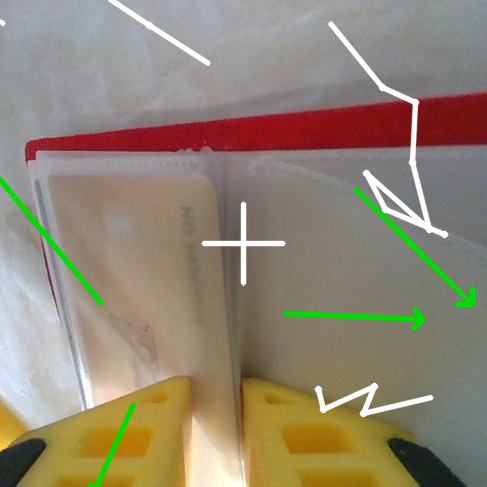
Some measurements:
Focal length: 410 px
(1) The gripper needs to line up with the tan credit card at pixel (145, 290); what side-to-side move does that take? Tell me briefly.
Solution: Around 1.8 cm left.
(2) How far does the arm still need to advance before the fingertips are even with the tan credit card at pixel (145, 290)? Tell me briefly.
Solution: Approximately 1.4 cm.
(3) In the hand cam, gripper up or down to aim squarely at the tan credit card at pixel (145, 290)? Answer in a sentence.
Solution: That's a move up.
